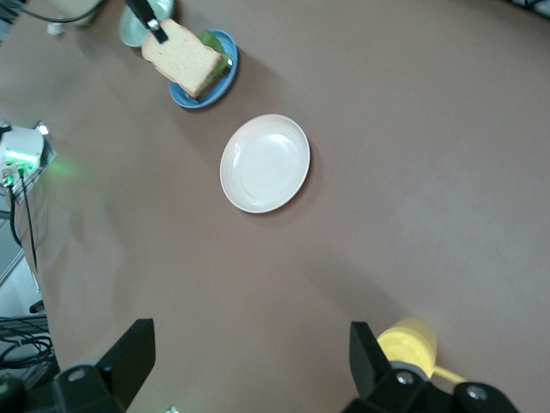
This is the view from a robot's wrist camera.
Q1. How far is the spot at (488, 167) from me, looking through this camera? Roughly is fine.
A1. Approx. 49 centimetres.

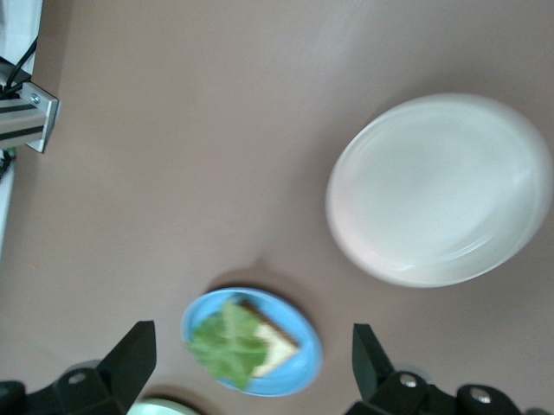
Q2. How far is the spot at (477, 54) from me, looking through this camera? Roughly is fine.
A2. Approx. 29 centimetres.

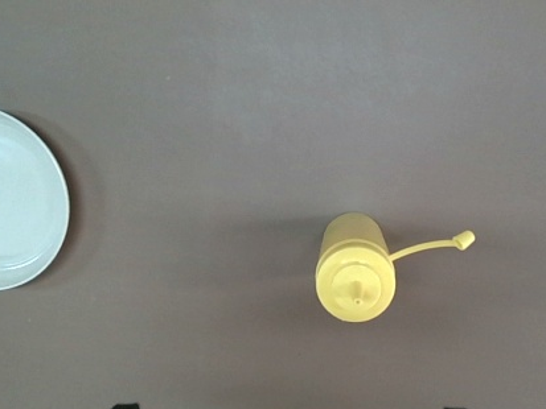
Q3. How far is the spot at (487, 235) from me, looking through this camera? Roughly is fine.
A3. Approx. 52 centimetres.

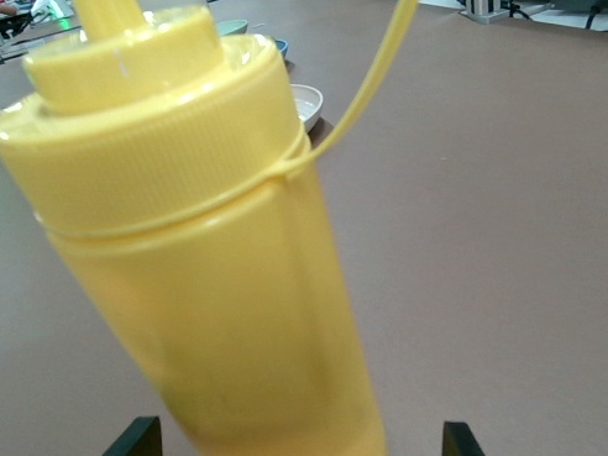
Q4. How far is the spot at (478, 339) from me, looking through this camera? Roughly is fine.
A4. Approx. 23 centimetres.

